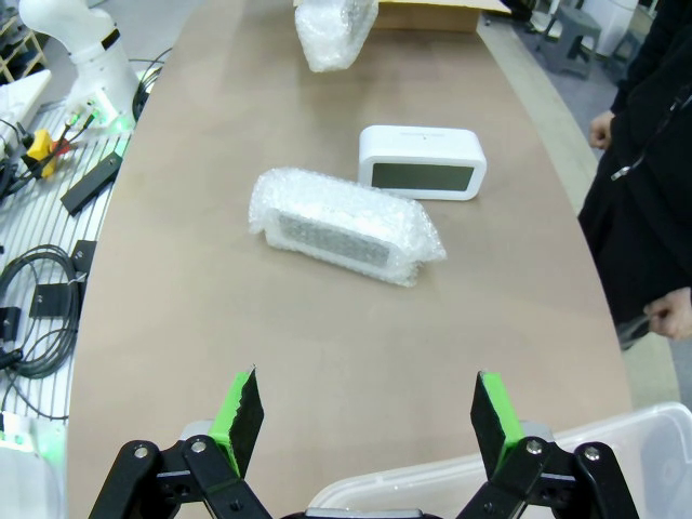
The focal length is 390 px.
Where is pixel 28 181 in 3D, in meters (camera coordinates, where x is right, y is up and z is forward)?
(-0.678, 0.188, 0.621)

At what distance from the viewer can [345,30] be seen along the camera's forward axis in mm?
334

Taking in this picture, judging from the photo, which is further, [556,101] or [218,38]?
[556,101]

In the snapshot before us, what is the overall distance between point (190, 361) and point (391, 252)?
217 mm

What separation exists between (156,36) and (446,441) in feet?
9.98

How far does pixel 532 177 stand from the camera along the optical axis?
46.3 cm

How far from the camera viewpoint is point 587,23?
1819mm

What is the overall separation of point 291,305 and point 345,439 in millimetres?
139

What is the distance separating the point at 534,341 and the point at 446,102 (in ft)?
1.19

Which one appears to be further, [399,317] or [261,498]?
[399,317]

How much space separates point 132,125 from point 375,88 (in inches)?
20.56

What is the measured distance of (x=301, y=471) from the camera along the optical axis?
1.003ft

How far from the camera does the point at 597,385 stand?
33.7 centimetres

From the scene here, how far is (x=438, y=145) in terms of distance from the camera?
38.6 cm

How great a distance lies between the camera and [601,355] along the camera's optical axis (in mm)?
352

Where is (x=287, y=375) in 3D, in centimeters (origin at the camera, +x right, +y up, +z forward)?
(-5.4, -9.7, 34.6)

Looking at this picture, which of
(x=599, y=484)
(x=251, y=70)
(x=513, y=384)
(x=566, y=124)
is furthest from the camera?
(x=566, y=124)

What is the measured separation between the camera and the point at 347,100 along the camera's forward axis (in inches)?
20.75

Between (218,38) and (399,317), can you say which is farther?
(218,38)

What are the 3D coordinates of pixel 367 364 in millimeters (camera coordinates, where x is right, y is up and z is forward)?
(19, -88, 352)

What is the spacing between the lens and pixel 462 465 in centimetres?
22.1

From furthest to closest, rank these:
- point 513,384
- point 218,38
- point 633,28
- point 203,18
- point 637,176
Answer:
point 633,28 > point 203,18 > point 218,38 > point 637,176 > point 513,384

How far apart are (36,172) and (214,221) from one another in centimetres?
56.2
